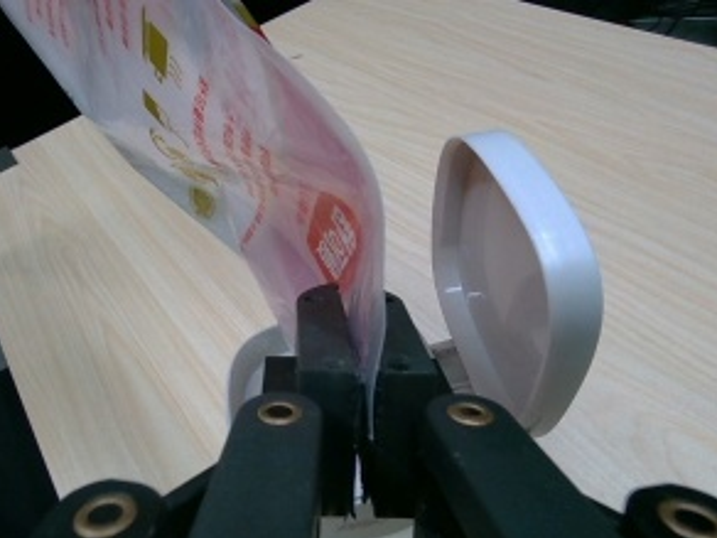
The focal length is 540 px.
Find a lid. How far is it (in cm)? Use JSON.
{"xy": [507, 337], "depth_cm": 16.7}
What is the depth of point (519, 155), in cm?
12.6
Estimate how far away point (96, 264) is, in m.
0.41
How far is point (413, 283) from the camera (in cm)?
34.1
